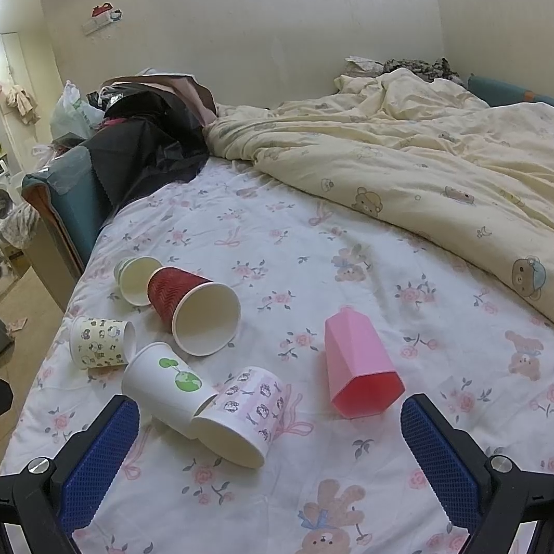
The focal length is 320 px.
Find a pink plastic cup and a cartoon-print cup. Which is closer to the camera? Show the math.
Pink plastic cup: pixel (361, 366), depth ≈ 24.9 cm
Cartoon-print cup: pixel (101, 343), depth ≈ 33.2 cm
Comparison: 24.9 < 33.2
Answer: pink plastic cup
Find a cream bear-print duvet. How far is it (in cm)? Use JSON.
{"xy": [491, 179], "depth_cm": 43.6}
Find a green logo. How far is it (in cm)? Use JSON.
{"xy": [188, 382], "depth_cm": 27.2}
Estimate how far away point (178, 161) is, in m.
0.954
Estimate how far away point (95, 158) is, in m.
0.596
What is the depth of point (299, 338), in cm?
36.0
